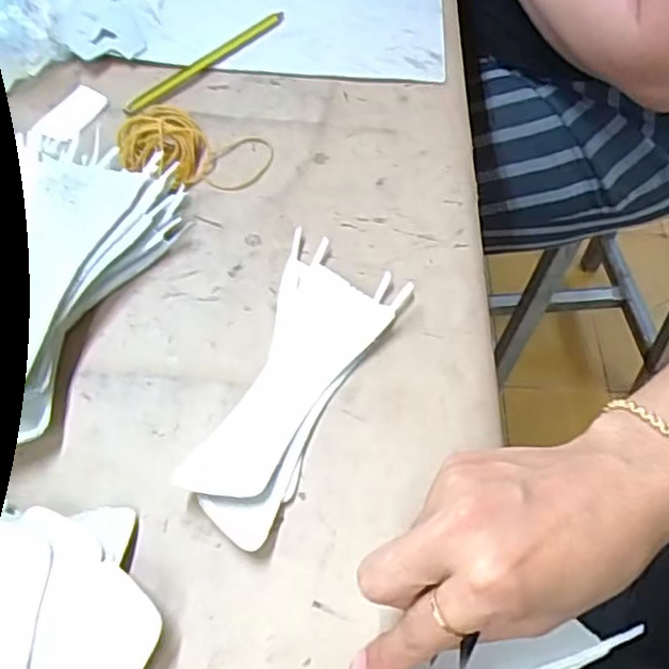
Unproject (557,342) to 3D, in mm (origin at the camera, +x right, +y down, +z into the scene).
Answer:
(412, 15, 1254)

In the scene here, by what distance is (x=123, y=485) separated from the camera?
33.6 cm

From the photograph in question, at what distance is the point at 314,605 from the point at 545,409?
1.061 m

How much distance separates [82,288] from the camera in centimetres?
37.7

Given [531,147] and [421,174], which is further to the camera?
[531,147]

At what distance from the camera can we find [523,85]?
0.677 metres

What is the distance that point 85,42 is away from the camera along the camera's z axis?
1.653 ft

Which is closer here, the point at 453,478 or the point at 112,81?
the point at 453,478

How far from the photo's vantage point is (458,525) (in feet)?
0.833

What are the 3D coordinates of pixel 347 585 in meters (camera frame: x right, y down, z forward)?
(0.006, 0.116, 0.314)

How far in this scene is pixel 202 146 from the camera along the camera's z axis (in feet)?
1.495

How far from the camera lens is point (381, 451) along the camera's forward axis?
35.0 centimetres

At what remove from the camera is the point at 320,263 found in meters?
0.410

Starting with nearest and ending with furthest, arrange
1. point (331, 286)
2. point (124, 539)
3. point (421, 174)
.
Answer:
point (124, 539)
point (331, 286)
point (421, 174)

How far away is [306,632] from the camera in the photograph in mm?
302

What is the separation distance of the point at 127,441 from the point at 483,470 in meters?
0.182

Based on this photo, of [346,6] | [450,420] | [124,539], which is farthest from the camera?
[346,6]

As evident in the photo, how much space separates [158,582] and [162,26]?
16.84 inches

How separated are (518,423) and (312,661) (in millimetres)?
1074

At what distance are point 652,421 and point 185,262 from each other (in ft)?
0.891

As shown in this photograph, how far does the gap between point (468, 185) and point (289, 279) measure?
145 mm

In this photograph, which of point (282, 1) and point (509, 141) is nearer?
point (282, 1)

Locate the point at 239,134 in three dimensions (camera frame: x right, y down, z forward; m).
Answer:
(-0.066, -0.139, 0.473)
